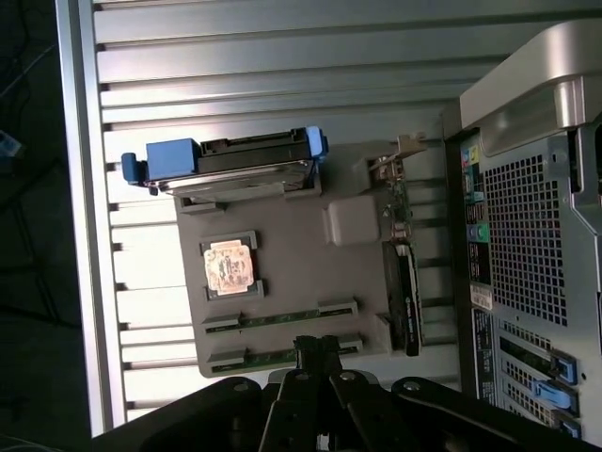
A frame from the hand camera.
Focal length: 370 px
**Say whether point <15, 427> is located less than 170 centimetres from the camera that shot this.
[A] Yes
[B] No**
A

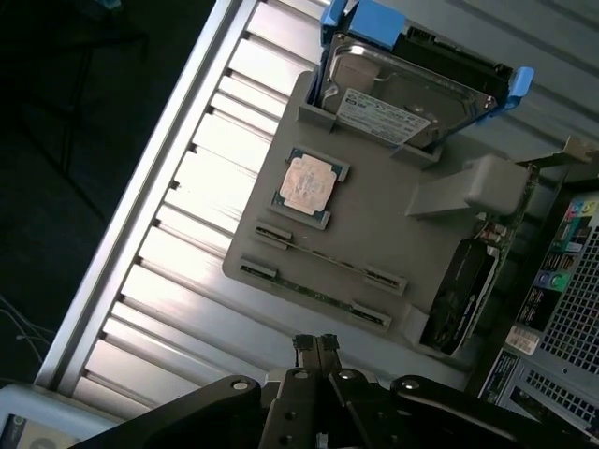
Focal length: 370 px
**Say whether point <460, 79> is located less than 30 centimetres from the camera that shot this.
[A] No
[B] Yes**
B

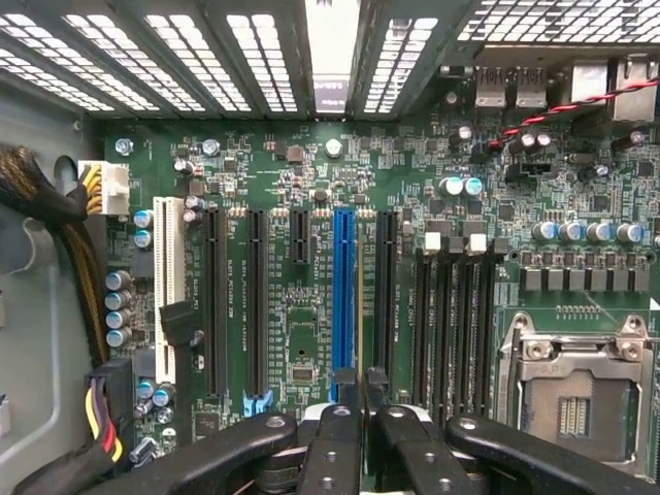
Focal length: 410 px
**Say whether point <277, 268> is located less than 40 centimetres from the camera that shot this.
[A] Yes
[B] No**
A

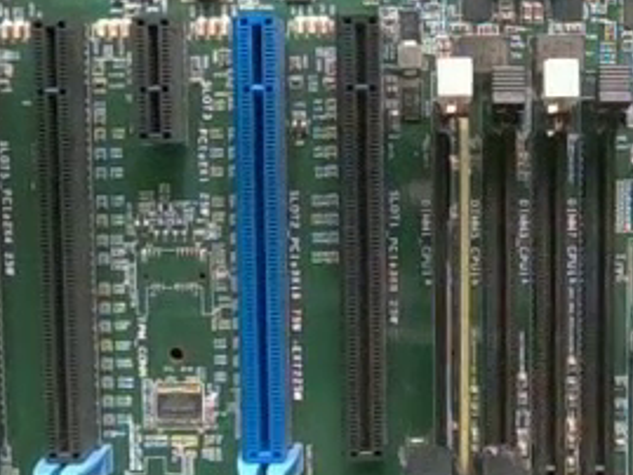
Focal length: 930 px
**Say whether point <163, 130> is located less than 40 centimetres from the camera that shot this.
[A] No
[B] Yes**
B

